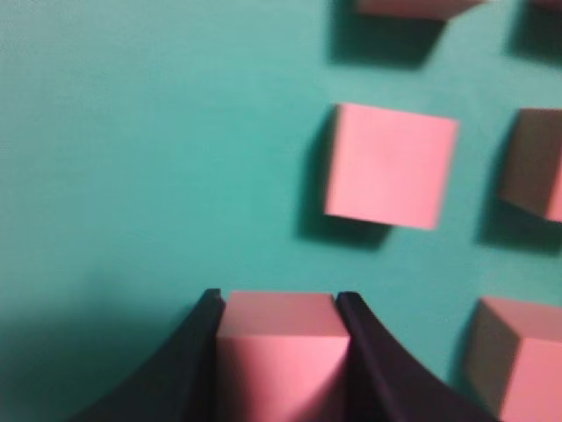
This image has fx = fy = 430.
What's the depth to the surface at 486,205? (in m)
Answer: 0.147 meters
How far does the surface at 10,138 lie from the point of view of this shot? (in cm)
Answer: 14.5 centimeters
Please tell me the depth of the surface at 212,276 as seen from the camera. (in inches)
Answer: 6.2 inches
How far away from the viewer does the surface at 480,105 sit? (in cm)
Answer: 14.0 centimeters
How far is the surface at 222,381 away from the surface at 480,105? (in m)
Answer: 0.113 meters
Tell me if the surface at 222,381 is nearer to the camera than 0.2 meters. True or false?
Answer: True
